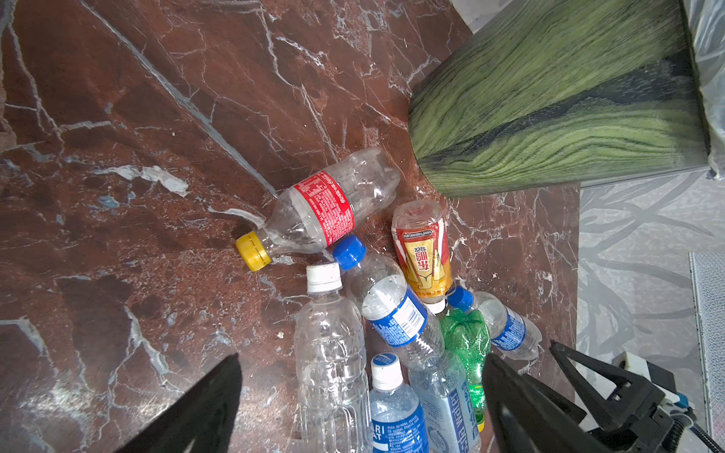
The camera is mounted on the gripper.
<question>Determine whether the green bottle at (466, 338) is positioned to the right of the gripper in the frame. Return a boolean.</question>
<answer>True</answer>
<question>Along the approach axis only, how far from the fingertips to the white-capped bottle at (333, 400) in centimetres? No need to be exact.</question>
<answer>6 cm</answer>
<question>how far is the wavy green bin at (565, 98) away from the gripper tips
Give it in centimetres. No need to be exact.</question>
<answer>26 cm</answer>
<question>Please give the horizontal and the vertical move that line up the jaws with the white-capped bottle at (333, 400). Give it in centimetres. No need to be exact.</question>
<answer>2 cm left, 12 cm down</answer>
